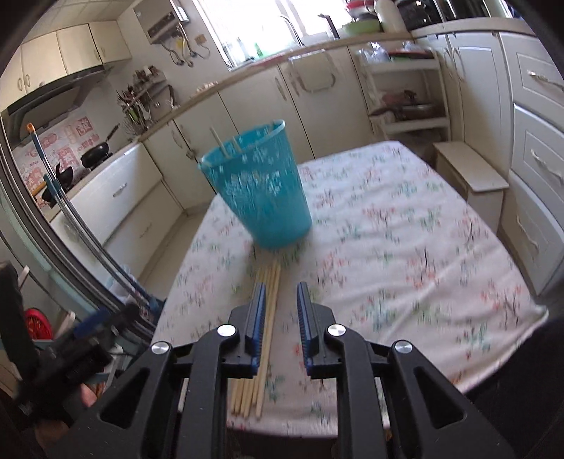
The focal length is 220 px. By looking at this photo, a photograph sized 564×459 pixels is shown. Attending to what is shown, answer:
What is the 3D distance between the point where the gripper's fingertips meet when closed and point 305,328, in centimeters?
4.8

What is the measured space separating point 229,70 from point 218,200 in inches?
57.02

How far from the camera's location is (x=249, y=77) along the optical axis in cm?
91.4

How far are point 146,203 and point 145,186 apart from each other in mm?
119

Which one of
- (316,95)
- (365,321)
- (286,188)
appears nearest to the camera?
(365,321)

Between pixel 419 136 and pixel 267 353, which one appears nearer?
pixel 267 353

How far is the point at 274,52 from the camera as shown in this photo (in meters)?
1.186

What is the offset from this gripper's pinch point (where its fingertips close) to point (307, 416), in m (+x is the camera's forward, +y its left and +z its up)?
(0.008, -0.021, -0.118)

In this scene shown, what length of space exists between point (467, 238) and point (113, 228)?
4.783 feet

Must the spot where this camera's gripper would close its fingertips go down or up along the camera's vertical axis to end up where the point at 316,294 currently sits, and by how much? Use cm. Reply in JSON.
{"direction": "down", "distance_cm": 3.0}

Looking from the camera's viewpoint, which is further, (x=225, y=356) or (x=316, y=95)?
(x=316, y=95)

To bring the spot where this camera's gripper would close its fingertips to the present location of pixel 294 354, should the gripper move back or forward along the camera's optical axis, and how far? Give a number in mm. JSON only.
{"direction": "forward", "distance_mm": 62}

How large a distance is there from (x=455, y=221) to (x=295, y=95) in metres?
1.033

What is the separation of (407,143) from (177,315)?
3.587 feet

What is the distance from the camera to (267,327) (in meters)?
0.227

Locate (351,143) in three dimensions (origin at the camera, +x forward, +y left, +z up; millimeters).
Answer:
(1089, -387, 515)

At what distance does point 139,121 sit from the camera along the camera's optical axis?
1.458 metres

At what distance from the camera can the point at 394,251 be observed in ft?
0.773

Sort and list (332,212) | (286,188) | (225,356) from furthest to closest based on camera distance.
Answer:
(332,212), (286,188), (225,356)

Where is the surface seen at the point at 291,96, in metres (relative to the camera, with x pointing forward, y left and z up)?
(0.964, -0.048, 0.727)

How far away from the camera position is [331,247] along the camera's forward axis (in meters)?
0.286

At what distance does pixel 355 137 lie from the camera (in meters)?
1.058

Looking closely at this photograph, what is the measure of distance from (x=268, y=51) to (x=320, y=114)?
0.827 metres

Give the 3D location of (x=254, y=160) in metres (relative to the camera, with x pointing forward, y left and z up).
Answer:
(0.230, 0.031, 0.084)

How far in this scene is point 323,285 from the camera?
0.245 metres

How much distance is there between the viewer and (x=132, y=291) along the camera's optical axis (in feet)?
2.136

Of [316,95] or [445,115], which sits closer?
[445,115]
